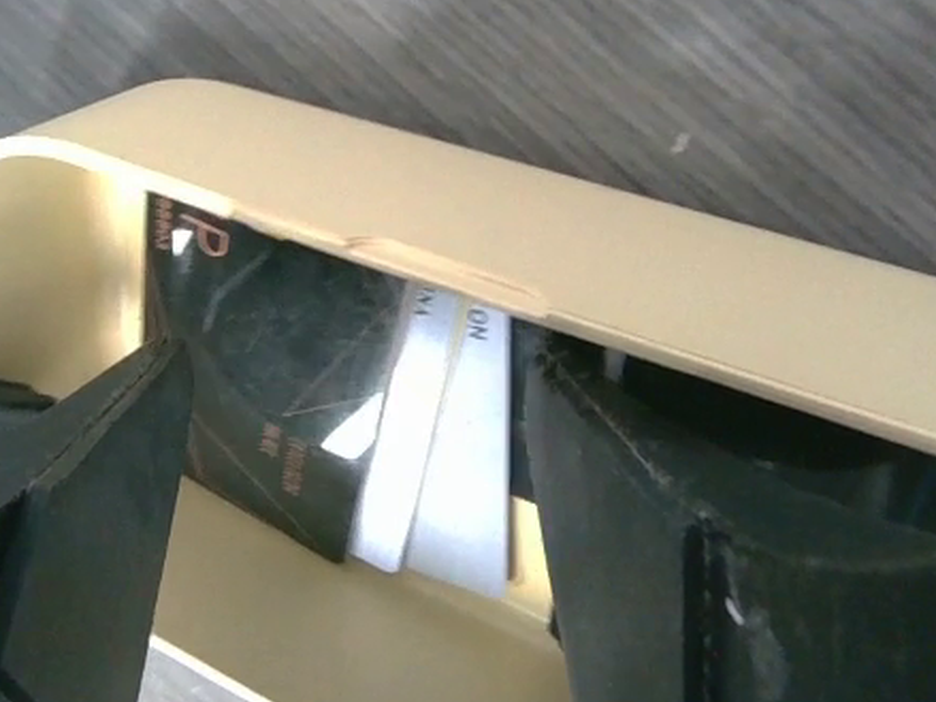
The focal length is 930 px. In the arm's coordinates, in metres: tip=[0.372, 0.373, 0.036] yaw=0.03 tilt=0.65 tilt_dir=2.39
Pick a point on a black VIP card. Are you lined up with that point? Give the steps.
Black VIP card: at (284, 314)
Going straight down, the gripper lands at: (376, 338)
Gap right in the picture ≈ -0.018 m
Gap up in the picture ≈ 0.001 m
Picture right, in the arm's axes = (cos(yaw), sin(yaw)) = (cos(0.03), sin(0.03)) = (1.000, 0.030)
Picture up, in the arm's axes = (-sin(yaw), cos(yaw)) = (-0.030, 1.000)
Move = gap right × picture right + gap up × picture up = -0.018 × (1.000, 0.030) + 0.001 × (-0.030, 1.000) = (-0.018, 0.000) m
Target = tip + move = (0.372, 0.373) + (-0.018, 0.000) = (0.354, 0.373) m
Distance to move = √((-0.018)² + 0.000²) = 0.018 m
Lined up (within 0.02 m)? 0.018 < 0.02, so yes
